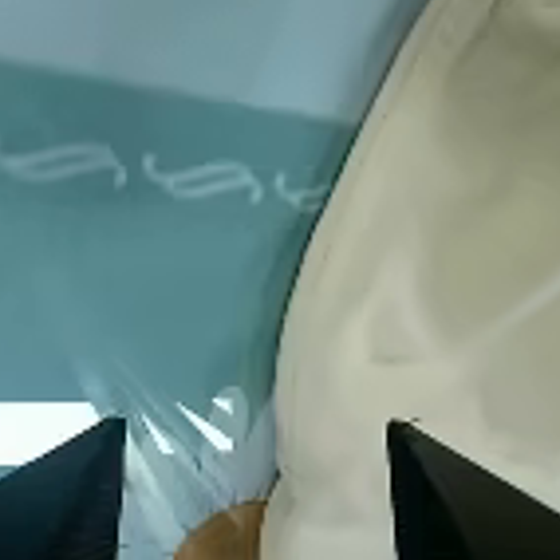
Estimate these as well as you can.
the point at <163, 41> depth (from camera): 191 millimetres
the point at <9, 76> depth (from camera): 177 millimetres
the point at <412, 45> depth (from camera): 226 millimetres
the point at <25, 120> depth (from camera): 182 millimetres
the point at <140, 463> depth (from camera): 236 millimetres
